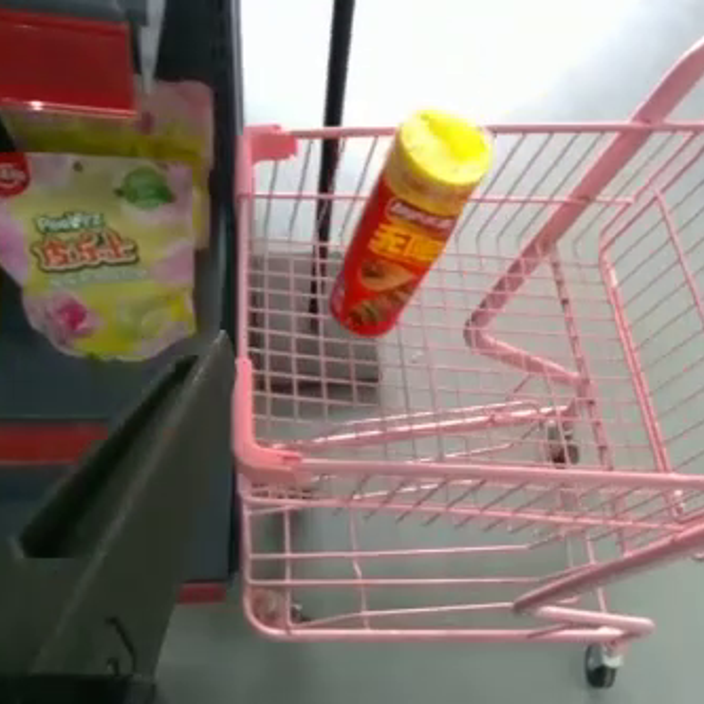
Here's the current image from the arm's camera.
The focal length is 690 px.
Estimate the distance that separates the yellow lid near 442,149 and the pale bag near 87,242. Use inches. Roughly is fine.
Roughly 12 in.
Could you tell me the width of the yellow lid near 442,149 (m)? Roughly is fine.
Roughly 0.07 m.
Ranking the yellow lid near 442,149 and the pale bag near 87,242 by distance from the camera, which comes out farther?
The pale bag.
